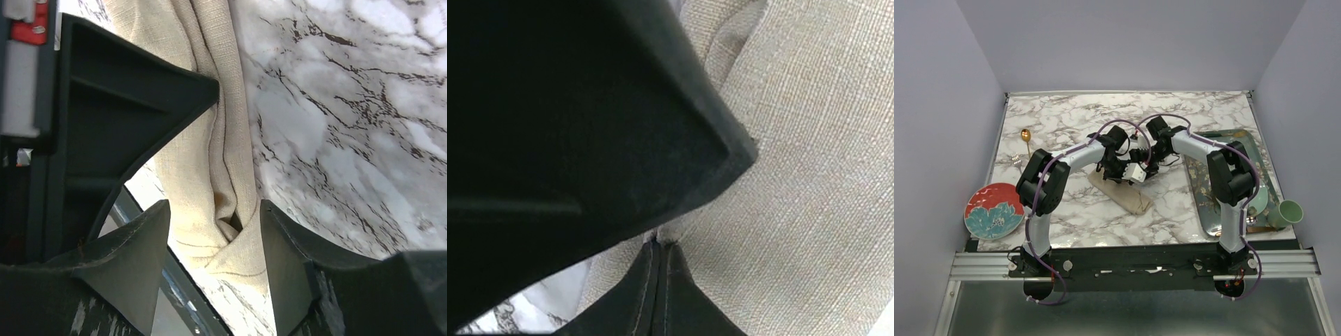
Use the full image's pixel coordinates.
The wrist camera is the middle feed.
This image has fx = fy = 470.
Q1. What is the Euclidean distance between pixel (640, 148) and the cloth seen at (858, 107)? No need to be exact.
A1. Roughly 9 centimetres.

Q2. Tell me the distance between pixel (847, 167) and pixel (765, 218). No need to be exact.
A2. ~3 centimetres

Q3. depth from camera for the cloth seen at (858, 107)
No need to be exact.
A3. I'd say 13 centimetres.

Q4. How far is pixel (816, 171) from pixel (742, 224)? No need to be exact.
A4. roughly 3 centimetres

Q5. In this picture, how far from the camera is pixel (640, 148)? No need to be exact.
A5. Close to 6 centimetres.

